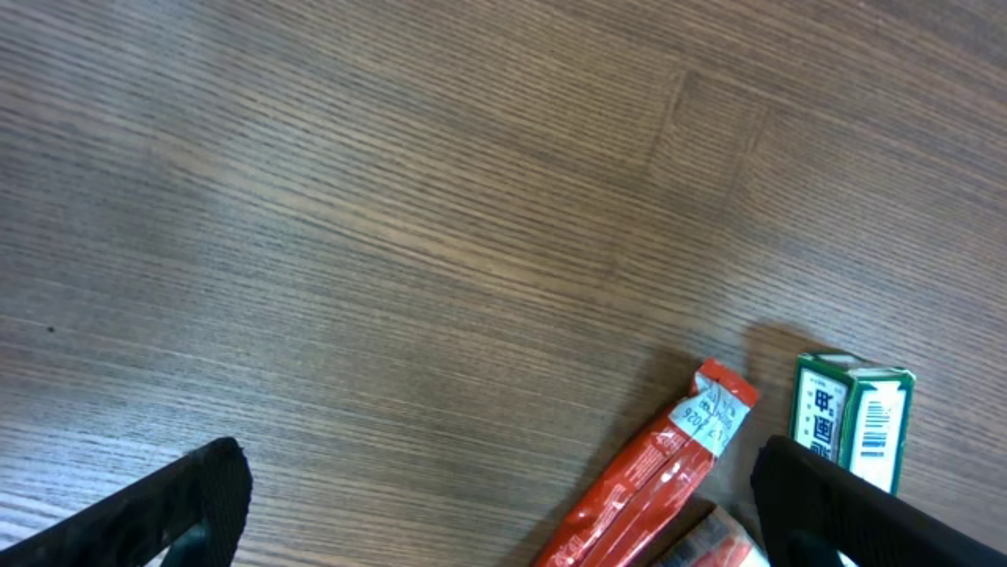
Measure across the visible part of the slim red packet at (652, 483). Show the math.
Physical size ≈ 3.1 cm
Edges: (618, 454), (680, 507)
Size in the image = √((680 − 618)² + (507 − 454)²) = 82 px
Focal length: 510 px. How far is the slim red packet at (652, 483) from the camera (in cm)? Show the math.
Depth = focal length × physical size / size in the image = 510 × 3.1 / 82 = 19.3 cm
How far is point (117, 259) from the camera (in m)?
0.170
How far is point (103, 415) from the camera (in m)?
0.175
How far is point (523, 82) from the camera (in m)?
0.183
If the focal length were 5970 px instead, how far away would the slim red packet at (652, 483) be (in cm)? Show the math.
Depth = focal length × physical size / size in the image = 5970 × 3.1 / 82 = 225.7 cm
